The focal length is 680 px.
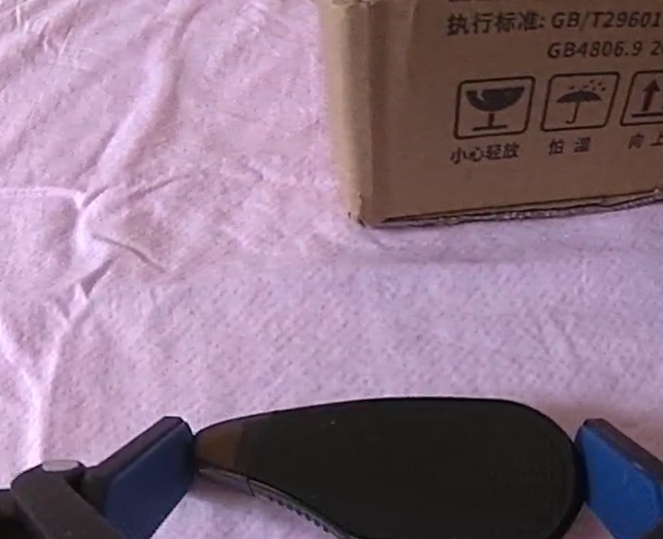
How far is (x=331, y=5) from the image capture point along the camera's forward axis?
0.141m

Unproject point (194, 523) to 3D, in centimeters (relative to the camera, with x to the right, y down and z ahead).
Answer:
(-3.2, 5.7, 14.4)

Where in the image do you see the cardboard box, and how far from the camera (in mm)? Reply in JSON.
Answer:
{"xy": [650, 112], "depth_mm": 168}

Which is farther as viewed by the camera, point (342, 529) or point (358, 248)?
point (358, 248)

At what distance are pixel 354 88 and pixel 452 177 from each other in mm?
42

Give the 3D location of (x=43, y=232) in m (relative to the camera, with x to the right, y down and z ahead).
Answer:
(-0.092, -0.012, 0.204)

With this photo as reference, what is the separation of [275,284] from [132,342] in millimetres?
42

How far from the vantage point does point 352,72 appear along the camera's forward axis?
153 millimetres

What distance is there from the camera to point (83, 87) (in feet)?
0.837

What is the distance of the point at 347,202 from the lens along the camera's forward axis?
7.57 inches

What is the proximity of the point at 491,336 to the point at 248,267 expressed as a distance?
0.069m

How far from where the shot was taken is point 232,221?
0.667 ft

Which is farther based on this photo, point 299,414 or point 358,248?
point 358,248

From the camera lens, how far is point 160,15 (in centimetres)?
28.5

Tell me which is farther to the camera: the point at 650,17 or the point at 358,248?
the point at 358,248

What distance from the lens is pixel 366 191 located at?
182mm

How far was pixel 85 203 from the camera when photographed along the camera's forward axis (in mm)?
210

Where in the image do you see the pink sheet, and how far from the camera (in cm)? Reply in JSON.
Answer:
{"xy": [103, 222], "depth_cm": 20.5}

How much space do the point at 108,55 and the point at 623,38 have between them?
207mm
